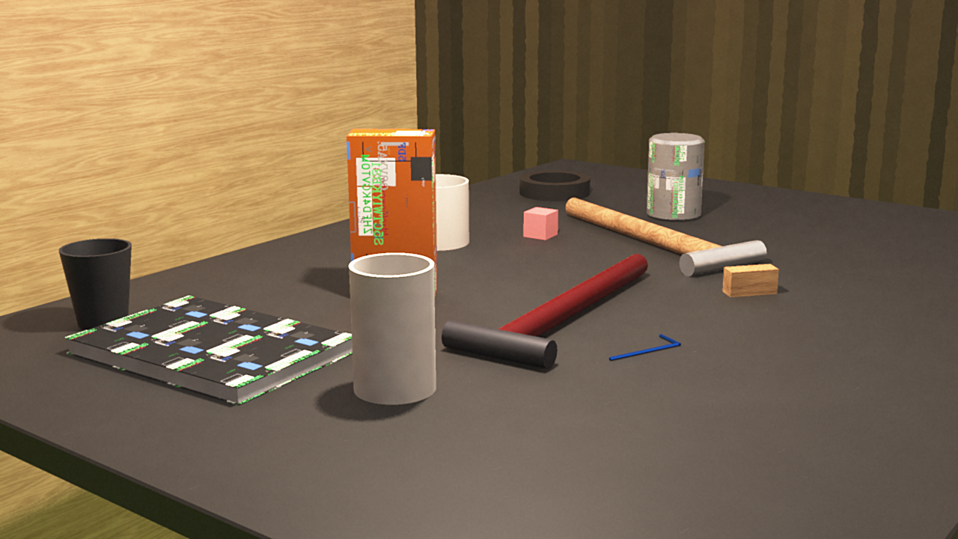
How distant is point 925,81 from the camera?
13.620ft

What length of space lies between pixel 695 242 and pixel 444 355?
0.427 metres

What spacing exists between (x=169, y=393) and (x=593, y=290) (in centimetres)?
45.1

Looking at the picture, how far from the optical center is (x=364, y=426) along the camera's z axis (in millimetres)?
950

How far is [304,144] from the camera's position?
6.570 feet

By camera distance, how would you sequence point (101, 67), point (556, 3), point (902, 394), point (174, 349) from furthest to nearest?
point (556, 3), point (101, 67), point (174, 349), point (902, 394)

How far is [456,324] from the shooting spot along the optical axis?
111.0 cm

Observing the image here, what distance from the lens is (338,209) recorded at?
2095mm

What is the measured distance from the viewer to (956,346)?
1.118m

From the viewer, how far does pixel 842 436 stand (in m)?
0.926

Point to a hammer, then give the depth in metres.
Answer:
(540, 320), 1.139 metres

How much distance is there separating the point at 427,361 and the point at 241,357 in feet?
0.590

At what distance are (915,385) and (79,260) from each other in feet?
2.584

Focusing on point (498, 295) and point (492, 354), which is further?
point (498, 295)

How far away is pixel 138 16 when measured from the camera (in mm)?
1696

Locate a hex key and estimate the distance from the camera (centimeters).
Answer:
[650, 349], 110.8 centimeters

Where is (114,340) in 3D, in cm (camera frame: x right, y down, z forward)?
(-34.2, 6.6, 110.3)

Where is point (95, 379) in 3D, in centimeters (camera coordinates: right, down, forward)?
(-34.3, 9.8, 105.2)

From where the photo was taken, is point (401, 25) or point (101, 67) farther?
point (401, 25)
